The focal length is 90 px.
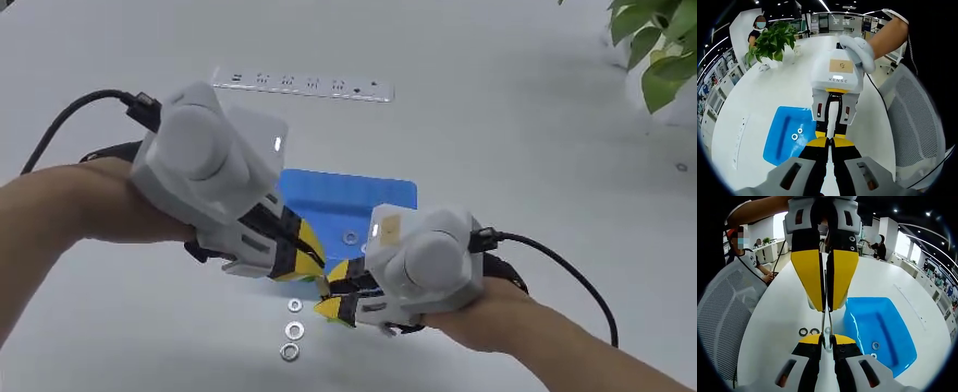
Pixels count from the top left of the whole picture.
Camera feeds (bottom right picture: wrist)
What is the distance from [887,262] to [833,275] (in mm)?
2255

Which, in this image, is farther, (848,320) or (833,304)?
(848,320)

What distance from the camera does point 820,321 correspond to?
18.2 centimetres

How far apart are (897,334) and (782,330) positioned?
247mm

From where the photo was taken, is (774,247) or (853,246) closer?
(853,246)

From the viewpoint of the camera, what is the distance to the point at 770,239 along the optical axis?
2.967m

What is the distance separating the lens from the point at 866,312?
0.198 metres

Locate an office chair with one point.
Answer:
(725,319)

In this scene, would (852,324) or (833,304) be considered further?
(852,324)

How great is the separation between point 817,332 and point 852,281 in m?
0.238

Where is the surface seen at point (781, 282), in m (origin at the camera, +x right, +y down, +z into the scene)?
(-0.178, -0.051, 0.289)

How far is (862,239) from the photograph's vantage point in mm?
1403

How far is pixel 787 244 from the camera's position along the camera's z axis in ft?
10.856

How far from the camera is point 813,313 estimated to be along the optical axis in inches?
7.77

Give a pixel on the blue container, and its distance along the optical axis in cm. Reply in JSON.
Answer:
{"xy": [888, 330], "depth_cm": 15.7}

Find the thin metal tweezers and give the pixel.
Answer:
(822, 323)

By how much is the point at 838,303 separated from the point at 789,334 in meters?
0.140

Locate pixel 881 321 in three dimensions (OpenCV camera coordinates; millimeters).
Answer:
(135, 66, 182)

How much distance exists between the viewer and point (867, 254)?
203.7cm

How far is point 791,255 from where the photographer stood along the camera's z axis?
0.055 m
